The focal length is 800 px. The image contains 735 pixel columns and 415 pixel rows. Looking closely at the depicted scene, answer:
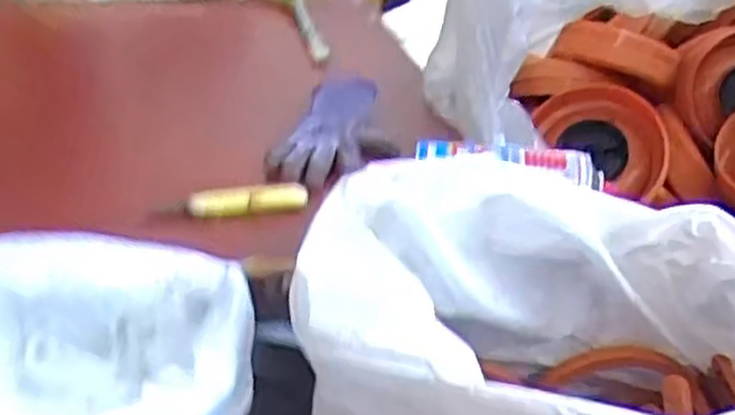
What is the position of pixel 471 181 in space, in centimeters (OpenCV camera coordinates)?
(7.6, -1.9, 59.0)

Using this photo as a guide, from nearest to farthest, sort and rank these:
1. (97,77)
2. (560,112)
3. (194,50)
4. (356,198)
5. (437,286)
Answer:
(356,198) < (437,286) < (560,112) < (194,50) < (97,77)

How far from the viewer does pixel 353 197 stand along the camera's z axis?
1.735ft

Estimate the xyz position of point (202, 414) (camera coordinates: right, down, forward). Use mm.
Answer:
(-105, 131, 512)

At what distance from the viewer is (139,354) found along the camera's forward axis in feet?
1.871

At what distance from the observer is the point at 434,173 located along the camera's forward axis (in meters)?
0.586

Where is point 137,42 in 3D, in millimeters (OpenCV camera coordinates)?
(-409, -294, 1433)

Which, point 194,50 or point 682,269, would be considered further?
point 194,50

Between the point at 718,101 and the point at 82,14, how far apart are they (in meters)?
1.072

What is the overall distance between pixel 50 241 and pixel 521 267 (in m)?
0.359

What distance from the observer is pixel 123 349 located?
0.575 meters

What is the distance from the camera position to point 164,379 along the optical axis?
517 millimetres

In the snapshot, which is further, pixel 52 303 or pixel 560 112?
pixel 560 112

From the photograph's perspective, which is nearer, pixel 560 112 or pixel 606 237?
pixel 606 237

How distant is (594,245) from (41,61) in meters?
1.280

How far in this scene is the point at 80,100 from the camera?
1.646 meters

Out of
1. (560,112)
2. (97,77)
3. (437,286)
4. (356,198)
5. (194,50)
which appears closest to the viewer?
(356,198)

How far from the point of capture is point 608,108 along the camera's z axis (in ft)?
2.622

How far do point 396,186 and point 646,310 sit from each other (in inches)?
9.52

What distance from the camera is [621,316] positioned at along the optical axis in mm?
669

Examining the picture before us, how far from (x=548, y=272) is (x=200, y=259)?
272 millimetres

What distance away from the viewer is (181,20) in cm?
131.2

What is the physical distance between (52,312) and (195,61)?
89.8 centimetres
